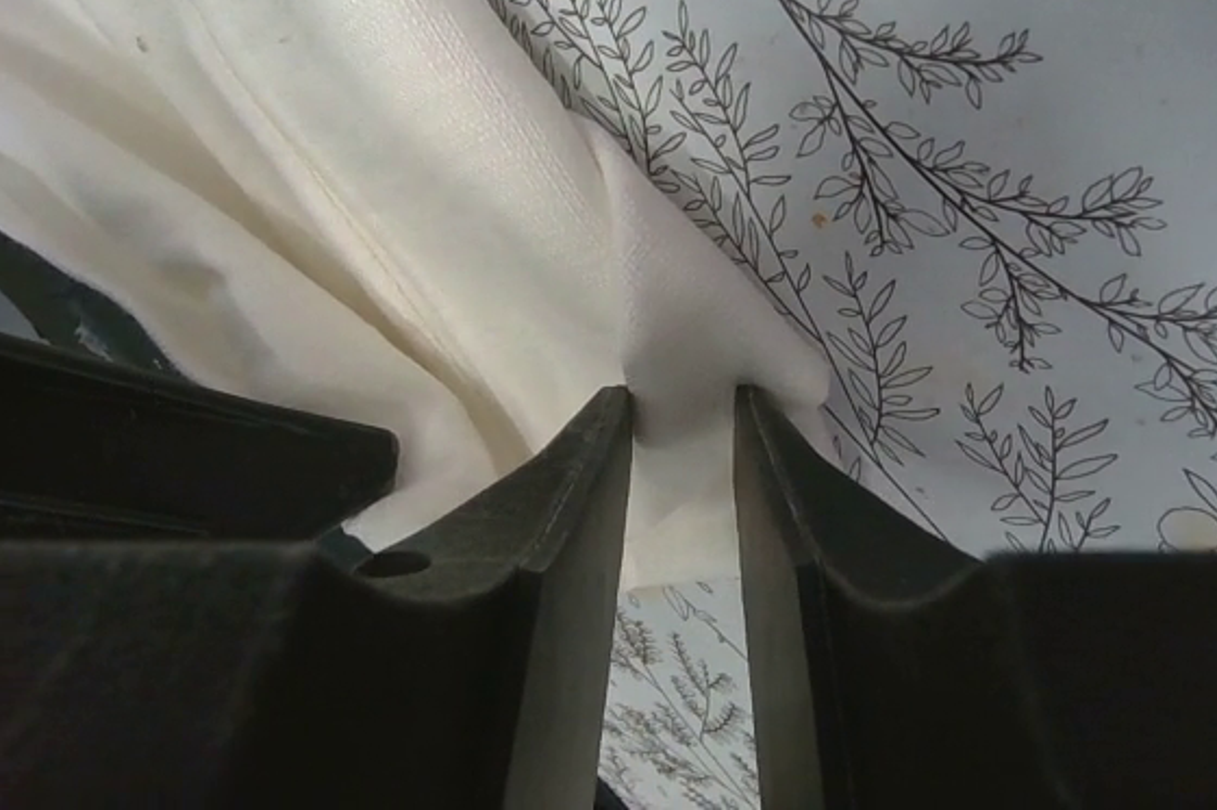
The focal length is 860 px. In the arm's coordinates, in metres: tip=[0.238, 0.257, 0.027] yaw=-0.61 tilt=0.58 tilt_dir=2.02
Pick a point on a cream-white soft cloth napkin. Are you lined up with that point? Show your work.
Cream-white soft cloth napkin: pixel (274, 127)
Where the gripper would land: (685, 401)
Error right in the image ≈ -0.096 m
Error up in the image ≈ 0.031 m
Image right, in the arm's axes = (cos(yaw), sin(yaw)) = (cos(-0.61), sin(-0.61)) = (0.820, -0.573)
Image up, in the arm's axes = (-sin(yaw), cos(yaw)) = (0.573, 0.820)
Move = error right · image right + error up · image up = -0.096 · (0.820, -0.573) + 0.031 · (0.573, 0.820) = (-0.061, 0.080) m
New position = tip + move = (0.238, 0.257) + (-0.061, 0.080) = (0.177, 0.337) m
Length of the move = √((-0.061)² + 0.080²) = 0.101 m
Lined up (within 0.02 m)? 0.101 ≥ 0.02, so no
